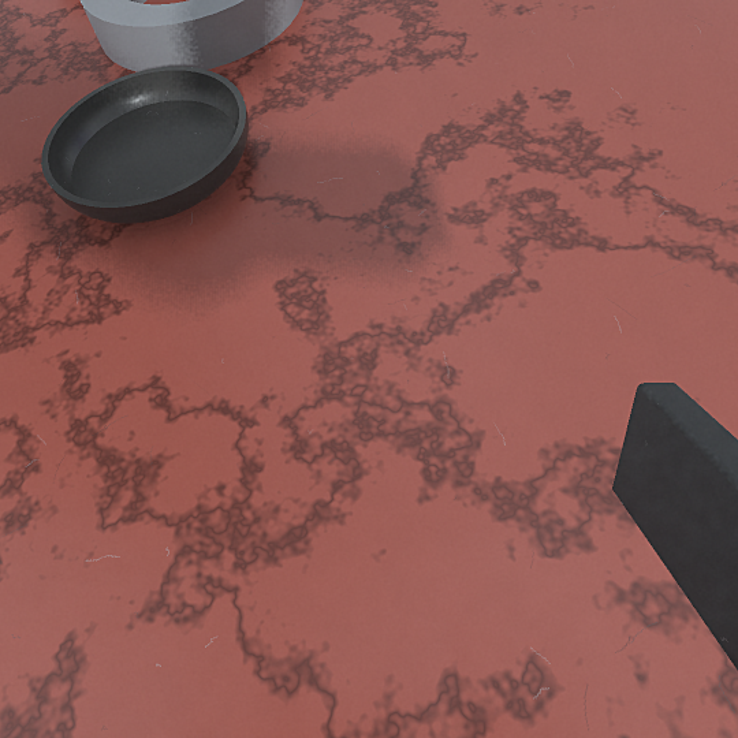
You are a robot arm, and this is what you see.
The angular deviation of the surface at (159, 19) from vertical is 88°.
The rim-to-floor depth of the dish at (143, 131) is 1.2 cm.
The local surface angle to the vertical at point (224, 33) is 0°.
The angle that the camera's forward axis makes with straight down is 32°.
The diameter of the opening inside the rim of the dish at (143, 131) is 8.1 cm.
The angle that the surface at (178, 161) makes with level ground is 0°.
